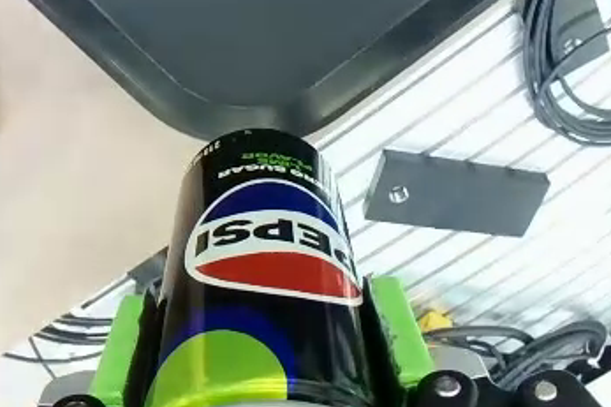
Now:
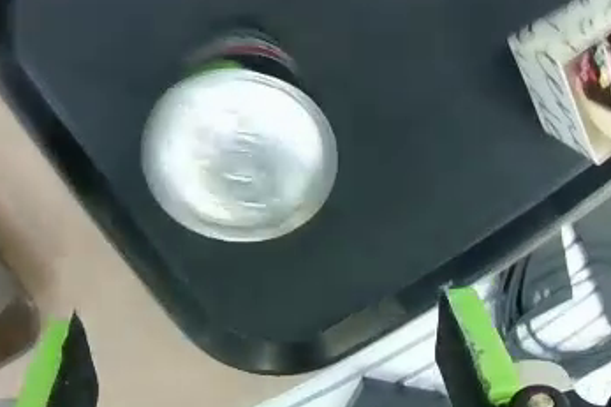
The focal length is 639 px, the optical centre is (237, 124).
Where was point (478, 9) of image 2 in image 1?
out of view
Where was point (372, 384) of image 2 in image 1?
[394, 158]
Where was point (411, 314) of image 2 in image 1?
[410, 58]
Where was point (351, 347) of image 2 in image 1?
[345, 104]
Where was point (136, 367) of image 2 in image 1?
[104, 162]
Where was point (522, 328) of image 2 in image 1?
[555, 85]
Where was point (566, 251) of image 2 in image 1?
out of view
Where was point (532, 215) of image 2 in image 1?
out of view
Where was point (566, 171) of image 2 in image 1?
out of view
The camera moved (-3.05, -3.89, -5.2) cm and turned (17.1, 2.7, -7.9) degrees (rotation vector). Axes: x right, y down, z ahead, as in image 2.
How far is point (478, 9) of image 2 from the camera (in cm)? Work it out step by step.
In image 1: out of view, so can't triangulate
Depth by eye ≈ 28.5 cm
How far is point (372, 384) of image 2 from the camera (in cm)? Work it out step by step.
In image 1: (394, 158)
Lens distortion: too large to triangulate
Depth by eye ≈ 50.6 cm
